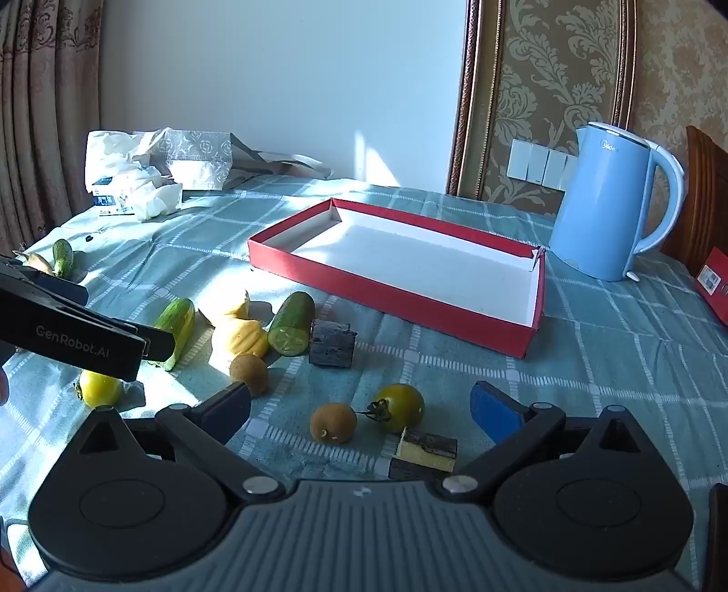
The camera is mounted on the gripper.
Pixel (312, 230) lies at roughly 47.1 cm from the camera.
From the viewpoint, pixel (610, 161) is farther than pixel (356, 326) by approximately 4.9 cm.
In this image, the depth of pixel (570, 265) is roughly 45.8 cm.
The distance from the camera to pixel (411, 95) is 69.6 cm.
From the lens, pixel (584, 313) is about 35.4 cm away.
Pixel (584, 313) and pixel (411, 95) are 63.0 cm apart.
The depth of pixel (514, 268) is 41.6 cm.
